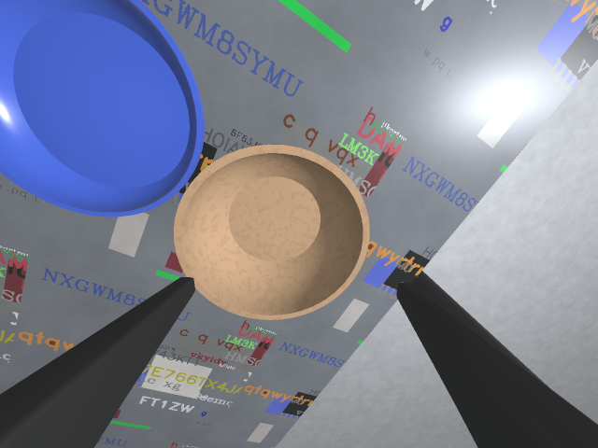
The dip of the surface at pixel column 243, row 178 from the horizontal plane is 42 deg.
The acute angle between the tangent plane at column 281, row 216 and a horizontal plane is 0 deg.
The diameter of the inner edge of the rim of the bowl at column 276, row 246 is 10 centimeters.
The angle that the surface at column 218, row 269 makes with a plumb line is 24 deg.
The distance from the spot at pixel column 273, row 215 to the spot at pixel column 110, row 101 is 12 centimeters.
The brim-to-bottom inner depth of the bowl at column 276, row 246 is 4 centimeters.
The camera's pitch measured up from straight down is 23 deg.
